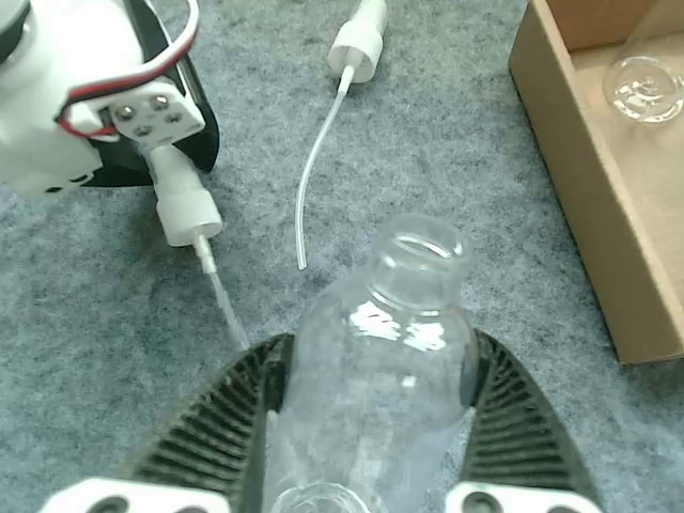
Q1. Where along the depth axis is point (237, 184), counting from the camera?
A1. 0.221 metres

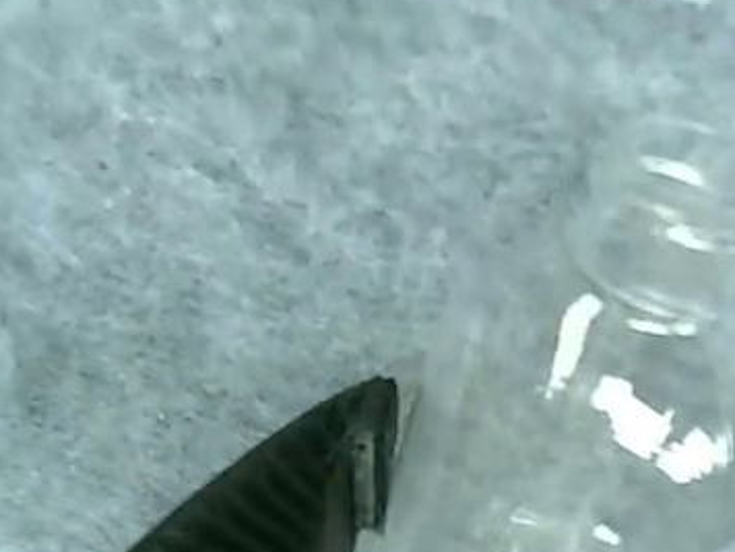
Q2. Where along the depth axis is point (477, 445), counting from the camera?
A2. 0.128 metres

